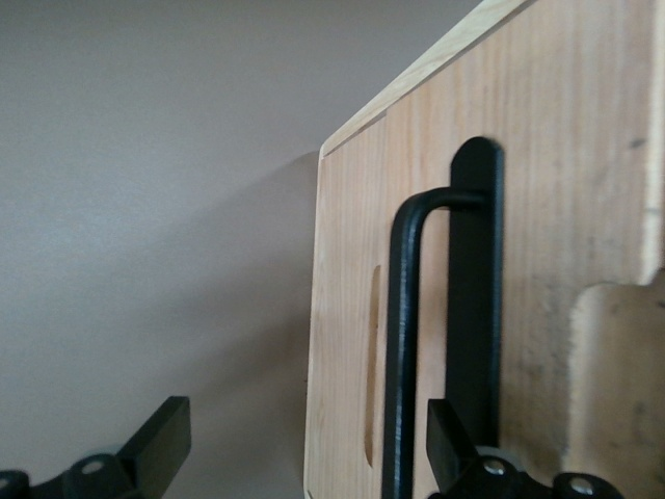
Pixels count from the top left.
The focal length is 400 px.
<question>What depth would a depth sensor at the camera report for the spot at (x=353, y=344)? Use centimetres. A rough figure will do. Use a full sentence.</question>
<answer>In this image, the depth of the spot at (x=353, y=344) is roughly 28 cm.</answer>
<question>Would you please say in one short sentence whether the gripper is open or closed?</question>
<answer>The gripper is open.</answer>
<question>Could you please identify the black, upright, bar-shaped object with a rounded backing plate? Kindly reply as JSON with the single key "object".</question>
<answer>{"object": "handle"}</answer>
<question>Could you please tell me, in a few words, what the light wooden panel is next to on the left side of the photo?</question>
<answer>A plain grey wall</answer>
